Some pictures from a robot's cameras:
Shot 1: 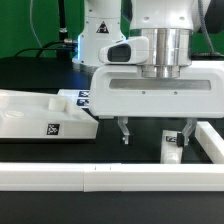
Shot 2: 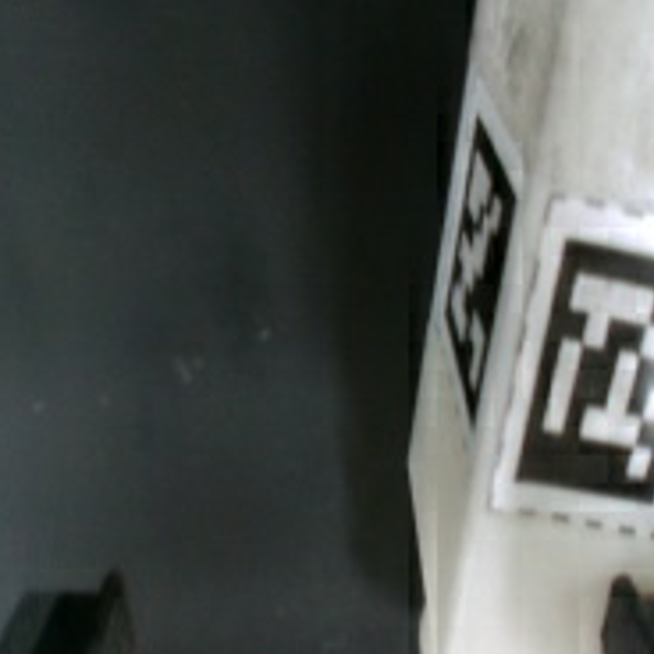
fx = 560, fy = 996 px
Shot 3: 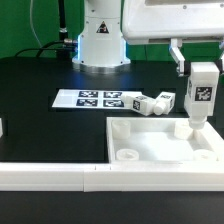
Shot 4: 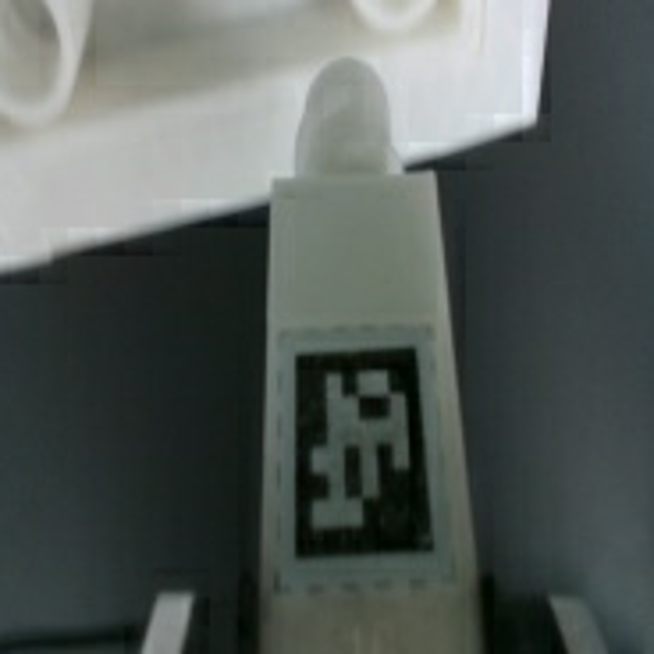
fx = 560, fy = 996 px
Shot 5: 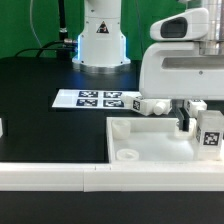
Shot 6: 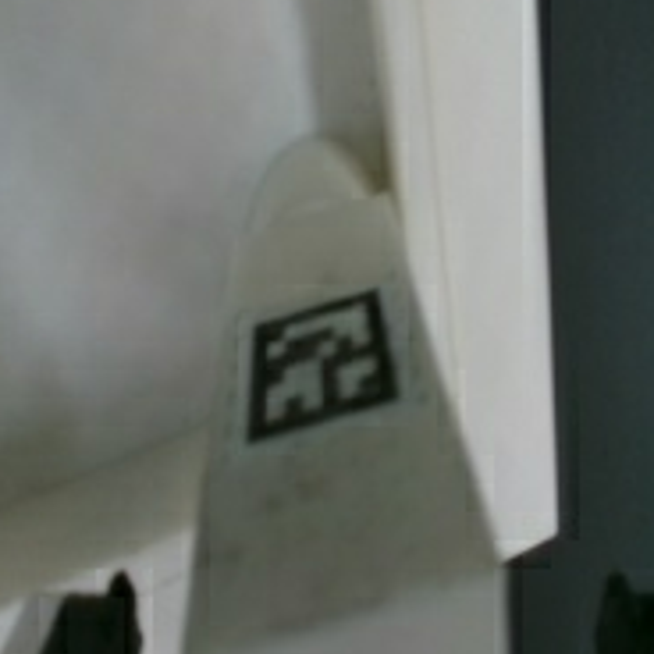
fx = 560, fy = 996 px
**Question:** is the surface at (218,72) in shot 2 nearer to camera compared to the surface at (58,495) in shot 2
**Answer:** yes

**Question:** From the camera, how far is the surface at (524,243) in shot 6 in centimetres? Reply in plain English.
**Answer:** The depth of the surface at (524,243) in shot 6 is 11.8 centimeters.

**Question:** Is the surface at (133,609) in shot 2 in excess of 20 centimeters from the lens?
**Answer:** no

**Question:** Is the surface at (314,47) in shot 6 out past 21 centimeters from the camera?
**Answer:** no

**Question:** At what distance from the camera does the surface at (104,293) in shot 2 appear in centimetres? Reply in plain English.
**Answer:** The camera depth at the surface at (104,293) in shot 2 is 9.8 centimeters.

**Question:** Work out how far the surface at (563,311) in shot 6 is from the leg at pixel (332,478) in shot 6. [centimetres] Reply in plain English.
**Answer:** The actual distance between the surface at (563,311) in shot 6 and the leg at pixel (332,478) in shot 6 is close to 10.9 centimeters.

